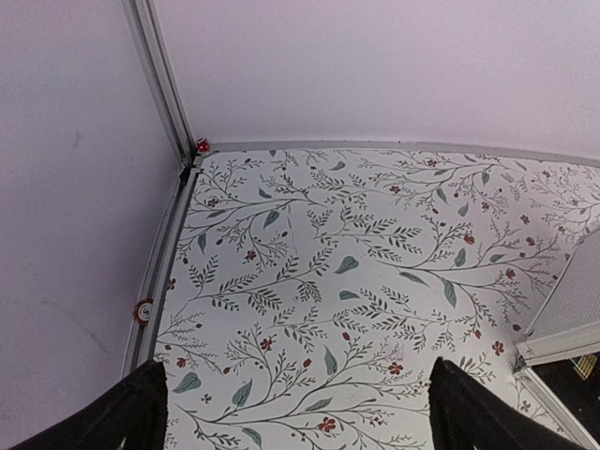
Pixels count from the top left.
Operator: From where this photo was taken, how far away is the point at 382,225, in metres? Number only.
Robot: 0.405
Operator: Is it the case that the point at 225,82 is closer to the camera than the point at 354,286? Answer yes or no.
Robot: no
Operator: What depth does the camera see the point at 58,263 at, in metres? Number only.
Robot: 0.253
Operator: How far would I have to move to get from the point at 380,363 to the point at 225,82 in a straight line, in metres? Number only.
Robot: 0.435
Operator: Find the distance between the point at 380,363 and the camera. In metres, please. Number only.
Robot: 0.301
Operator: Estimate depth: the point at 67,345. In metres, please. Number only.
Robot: 0.250
